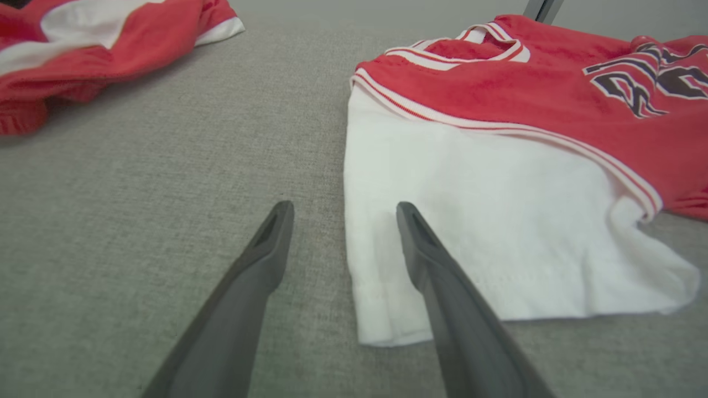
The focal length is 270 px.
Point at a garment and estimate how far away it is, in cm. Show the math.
Pixel: (527, 199)
Opposite edges: (345, 197), (625, 163)
Apparent size = √((625 - 345)² + (197 - 163)²) = 282 px
Actual size ≈ 13.5 cm
Depth = focal length · actual size / apparent size = 270 · 13.5 / 282 = 12.9 cm
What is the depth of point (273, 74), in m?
0.197
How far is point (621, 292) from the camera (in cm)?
10.0
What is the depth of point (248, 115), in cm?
16.3
